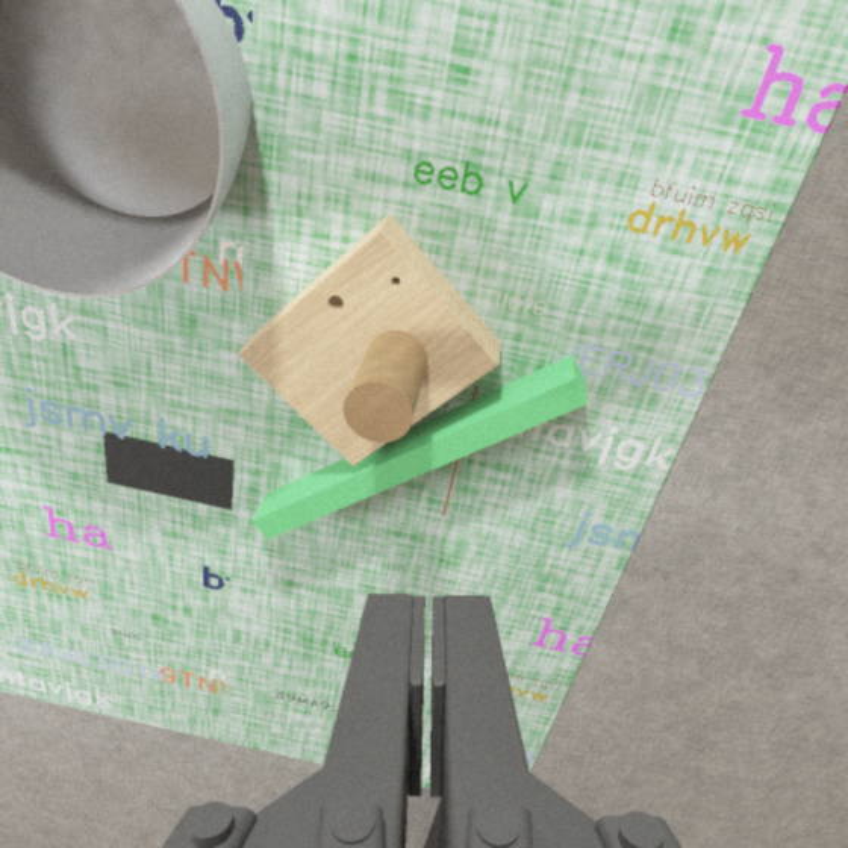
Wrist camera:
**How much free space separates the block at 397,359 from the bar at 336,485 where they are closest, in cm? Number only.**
0.5

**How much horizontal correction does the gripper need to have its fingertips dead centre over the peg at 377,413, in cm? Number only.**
5.9

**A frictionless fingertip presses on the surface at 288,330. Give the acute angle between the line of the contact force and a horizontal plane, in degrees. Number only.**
90

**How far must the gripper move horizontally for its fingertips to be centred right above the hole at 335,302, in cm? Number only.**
6.8

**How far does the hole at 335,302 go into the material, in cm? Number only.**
0.6

